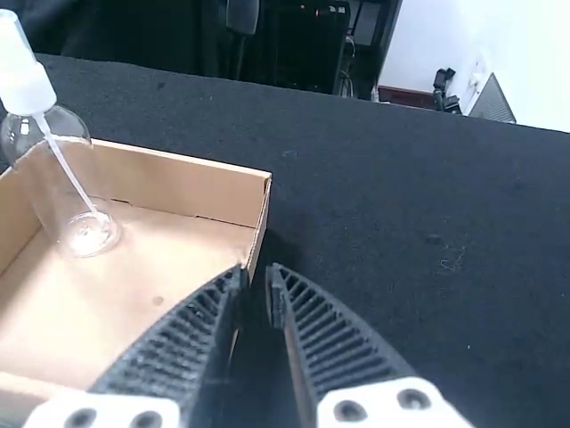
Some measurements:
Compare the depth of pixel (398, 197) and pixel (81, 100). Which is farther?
Pixel (81, 100)
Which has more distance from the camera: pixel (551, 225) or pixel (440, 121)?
Pixel (440, 121)
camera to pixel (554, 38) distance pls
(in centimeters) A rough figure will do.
About 100 cm
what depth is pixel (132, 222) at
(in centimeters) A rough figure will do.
About 29 cm
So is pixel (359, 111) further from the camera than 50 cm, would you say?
No
